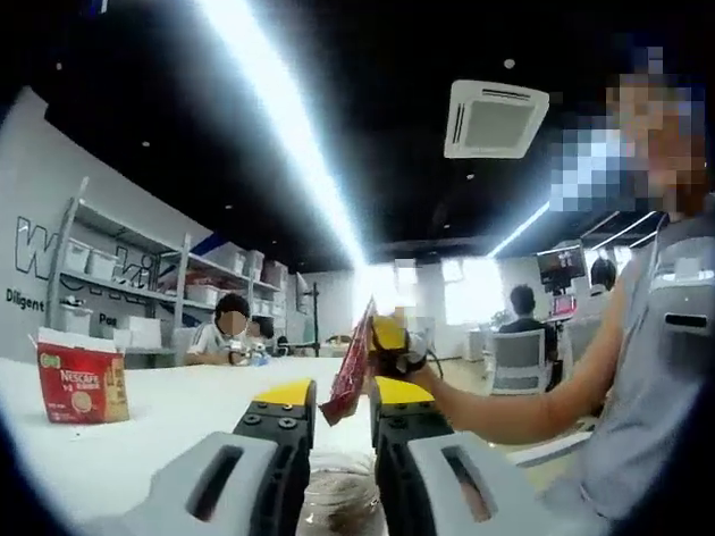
[INFO] the spot at x=177, y=312 z-depth: 6 feet
[INFO] lens-to-spot at x=160, y=301 distance: 7 feet
[INFO] the spot at x=361, y=107 or the spot at x=461, y=323 in front: the spot at x=361, y=107
[INFO] distance camera to the spot at x=346, y=207: 12 feet
[INFO] camera-to-spot at x=419, y=282 distance: 19 feet
[INFO] estimated 3D distance, the spot at x=361, y=107 to the spot at x=177, y=312: 9 feet
[INFO] depth to the spot at x=486, y=190: 10 feet
